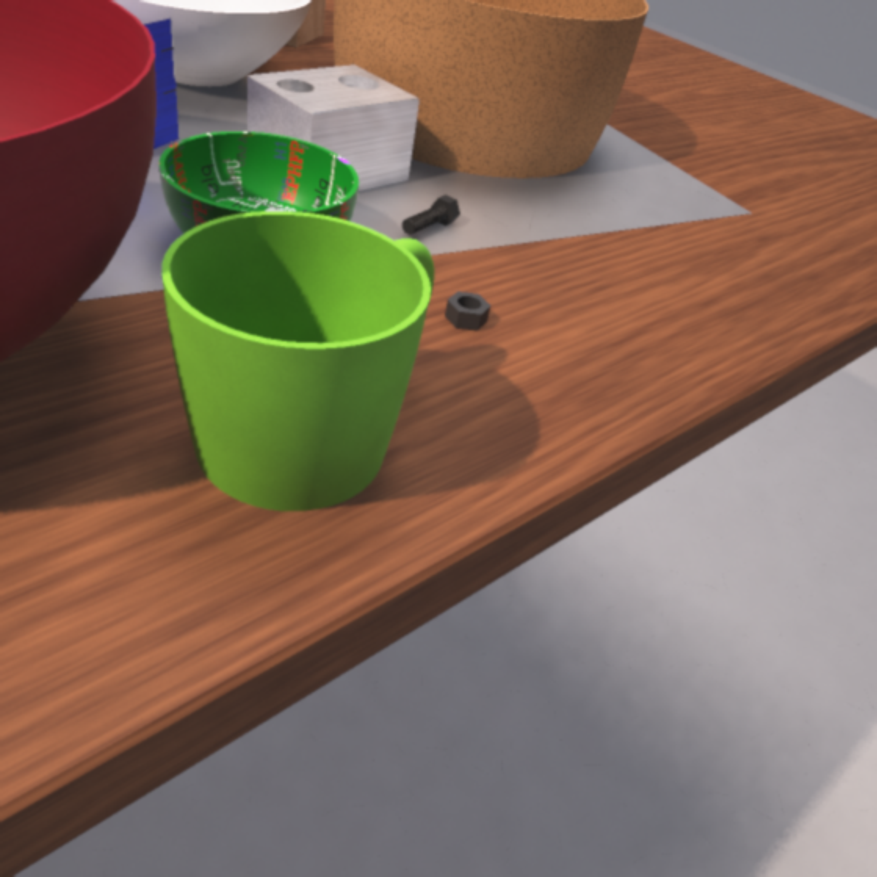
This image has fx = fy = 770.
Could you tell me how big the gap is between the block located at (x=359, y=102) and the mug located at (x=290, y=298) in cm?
13.4

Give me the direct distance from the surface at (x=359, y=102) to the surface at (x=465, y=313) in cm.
13.9

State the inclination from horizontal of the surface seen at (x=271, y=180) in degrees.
65

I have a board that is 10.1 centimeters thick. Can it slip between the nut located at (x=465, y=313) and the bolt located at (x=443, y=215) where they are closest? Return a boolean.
False

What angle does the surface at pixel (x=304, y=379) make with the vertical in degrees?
3

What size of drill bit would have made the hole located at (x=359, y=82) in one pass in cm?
2.2

